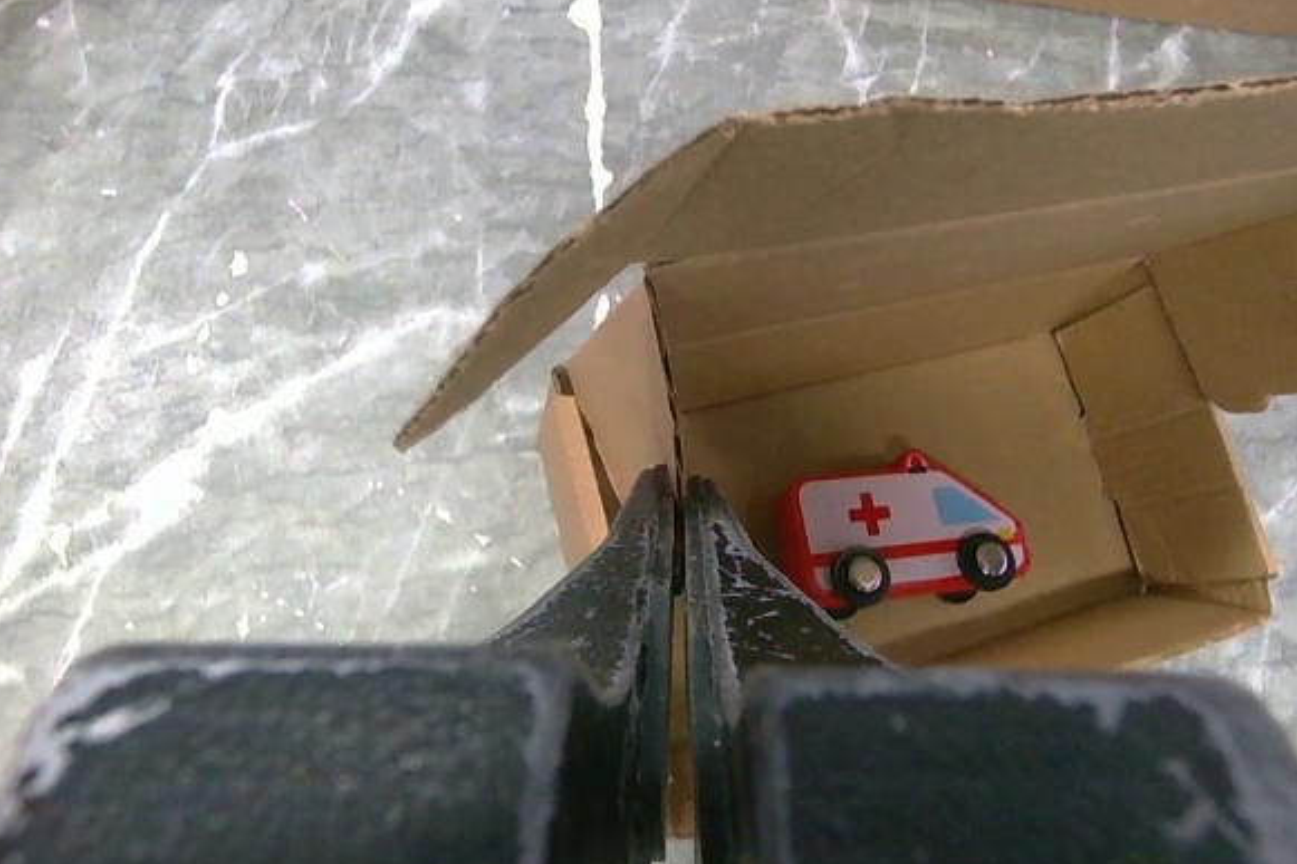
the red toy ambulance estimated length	6.7 cm.
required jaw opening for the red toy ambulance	3.7 cm.
